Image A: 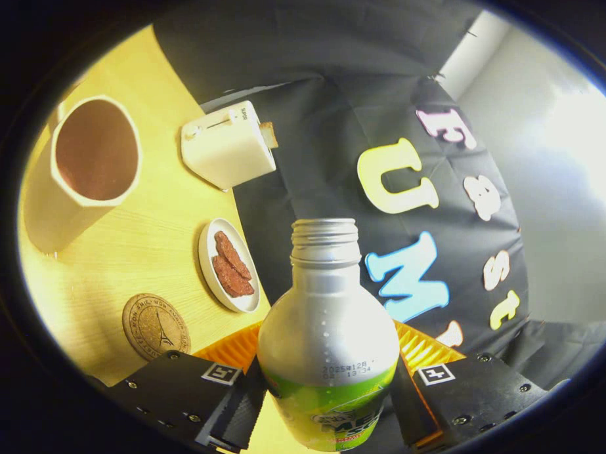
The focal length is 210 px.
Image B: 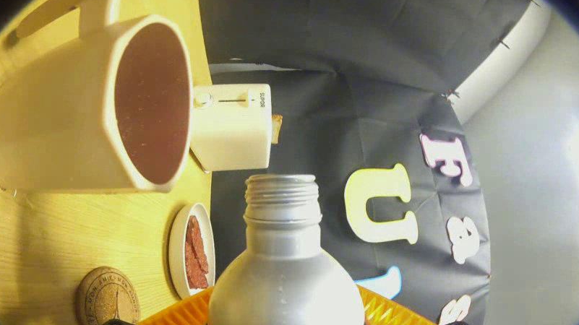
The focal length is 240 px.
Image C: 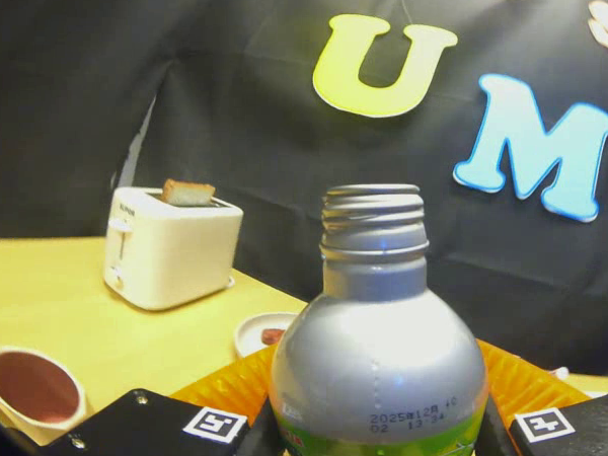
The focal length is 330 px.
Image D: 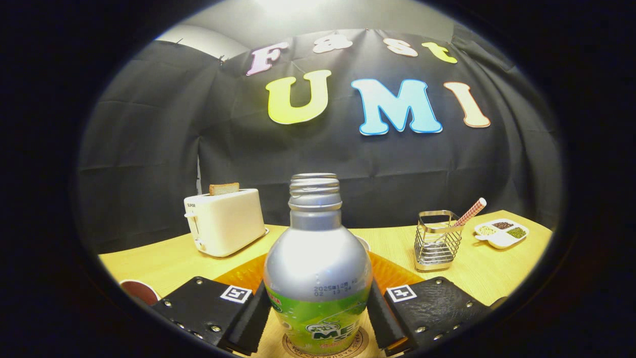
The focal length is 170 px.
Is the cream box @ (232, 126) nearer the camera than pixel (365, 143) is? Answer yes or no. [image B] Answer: yes
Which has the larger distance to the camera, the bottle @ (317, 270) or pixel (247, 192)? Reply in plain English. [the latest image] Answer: Pixel (247, 192) is more distant.
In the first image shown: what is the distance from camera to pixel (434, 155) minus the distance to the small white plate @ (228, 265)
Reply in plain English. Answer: 0.402 metres.
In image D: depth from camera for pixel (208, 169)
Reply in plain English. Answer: 0.846 metres.
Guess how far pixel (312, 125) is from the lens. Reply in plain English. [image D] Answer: It's roughly 0.637 metres from the lens.
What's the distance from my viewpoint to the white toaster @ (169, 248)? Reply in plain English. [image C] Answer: Around 0.425 metres.
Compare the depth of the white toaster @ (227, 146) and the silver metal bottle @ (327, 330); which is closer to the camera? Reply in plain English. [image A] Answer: That would be the silver metal bottle.
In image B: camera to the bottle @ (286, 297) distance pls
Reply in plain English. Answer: Its depth is about 0.067 metres.
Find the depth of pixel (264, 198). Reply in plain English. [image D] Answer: Pixel (264, 198) sits about 0.709 metres away.
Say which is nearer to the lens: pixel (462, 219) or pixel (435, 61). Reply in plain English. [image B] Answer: Pixel (462, 219) is the nearer one.
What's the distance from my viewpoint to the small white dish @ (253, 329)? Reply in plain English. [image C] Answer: Maybe 0.419 metres.
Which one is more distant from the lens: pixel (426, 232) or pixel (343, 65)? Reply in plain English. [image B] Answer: That would be pixel (343, 65).
